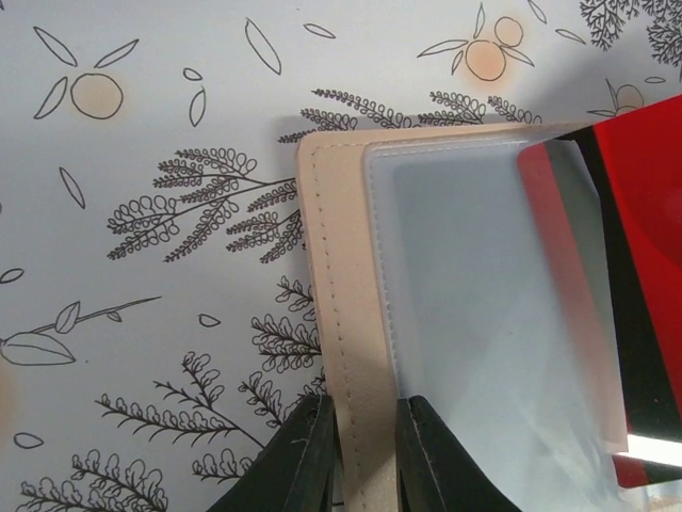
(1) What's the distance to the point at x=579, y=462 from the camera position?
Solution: 4.3 inches
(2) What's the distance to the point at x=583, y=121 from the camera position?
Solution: 4.8 inches
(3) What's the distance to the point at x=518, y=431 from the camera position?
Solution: 4.2 inches
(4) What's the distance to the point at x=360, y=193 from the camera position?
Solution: 4.0 inches
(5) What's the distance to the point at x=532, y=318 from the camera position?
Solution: 4.2 inches
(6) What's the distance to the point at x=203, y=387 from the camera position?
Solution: 3.7 inches
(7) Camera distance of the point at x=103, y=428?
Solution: 3.5 inches
